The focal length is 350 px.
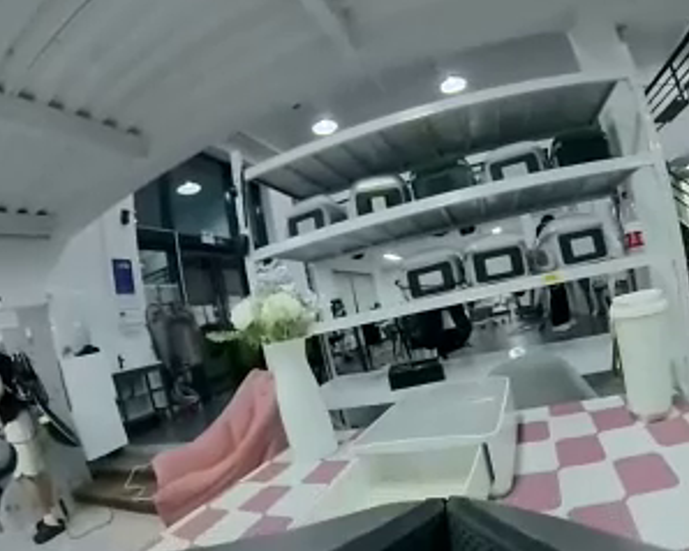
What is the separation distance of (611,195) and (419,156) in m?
1.164

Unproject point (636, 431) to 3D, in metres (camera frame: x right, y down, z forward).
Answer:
(0.403, 0.216, 0.343)

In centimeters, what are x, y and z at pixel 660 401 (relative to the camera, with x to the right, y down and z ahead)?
(44.5, 17.4, 34.4)

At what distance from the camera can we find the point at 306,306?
68.7 cm

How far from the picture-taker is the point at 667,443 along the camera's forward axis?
286mm

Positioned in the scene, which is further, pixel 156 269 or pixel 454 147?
pixel 156 269

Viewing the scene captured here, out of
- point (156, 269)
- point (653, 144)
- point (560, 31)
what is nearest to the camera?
point (653, 144)

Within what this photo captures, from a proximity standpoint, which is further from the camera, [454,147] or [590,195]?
[454,147]

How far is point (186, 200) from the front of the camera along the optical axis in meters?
6.776

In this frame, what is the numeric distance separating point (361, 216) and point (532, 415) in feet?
4.170

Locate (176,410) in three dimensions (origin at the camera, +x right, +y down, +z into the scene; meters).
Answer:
(-2.475, 1.832, 4.791)

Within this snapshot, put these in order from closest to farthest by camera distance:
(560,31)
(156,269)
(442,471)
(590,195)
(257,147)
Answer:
(442,471)
(590,195)
(560,31)
(156,269)
(257,147)

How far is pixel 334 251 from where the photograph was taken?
2125 mm

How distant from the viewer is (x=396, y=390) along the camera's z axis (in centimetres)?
156.9

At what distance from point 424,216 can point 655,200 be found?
46.80 inches

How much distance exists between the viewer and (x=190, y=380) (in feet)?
17.112

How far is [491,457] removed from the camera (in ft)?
1.129

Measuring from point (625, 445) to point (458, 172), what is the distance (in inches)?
58.43

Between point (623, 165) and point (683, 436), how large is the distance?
1346 mm

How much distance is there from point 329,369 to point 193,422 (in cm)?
297.4

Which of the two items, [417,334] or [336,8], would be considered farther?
[417,334]

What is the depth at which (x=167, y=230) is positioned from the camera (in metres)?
6.016

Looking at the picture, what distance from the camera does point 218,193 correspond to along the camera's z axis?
25.316ft
